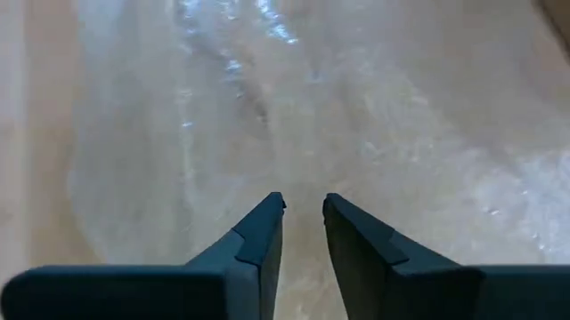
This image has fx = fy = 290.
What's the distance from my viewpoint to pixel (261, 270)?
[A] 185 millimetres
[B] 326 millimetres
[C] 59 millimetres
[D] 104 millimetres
[C]
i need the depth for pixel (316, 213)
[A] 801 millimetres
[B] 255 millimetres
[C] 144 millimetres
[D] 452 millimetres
[C]
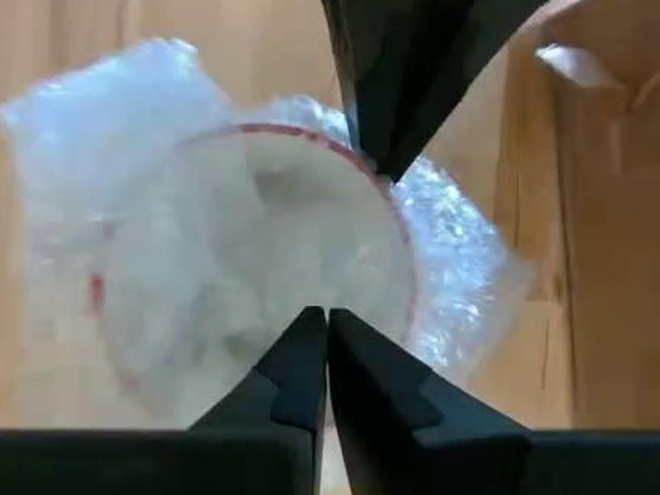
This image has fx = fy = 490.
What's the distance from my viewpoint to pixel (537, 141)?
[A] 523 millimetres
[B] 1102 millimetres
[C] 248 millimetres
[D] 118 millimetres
[C]
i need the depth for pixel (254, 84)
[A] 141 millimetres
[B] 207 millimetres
[B]
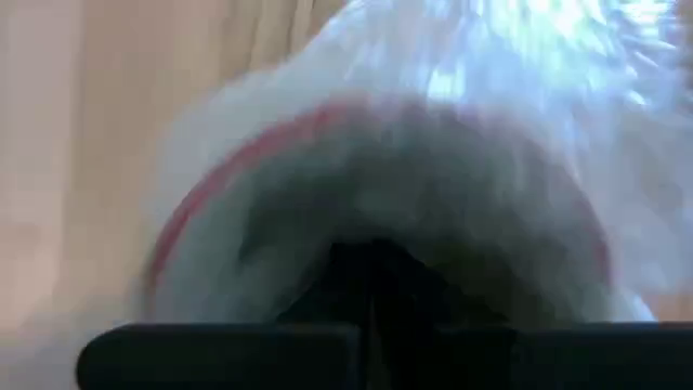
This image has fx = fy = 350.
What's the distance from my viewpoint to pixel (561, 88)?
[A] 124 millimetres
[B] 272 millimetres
[A]
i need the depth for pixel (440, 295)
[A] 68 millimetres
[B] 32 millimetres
[A]
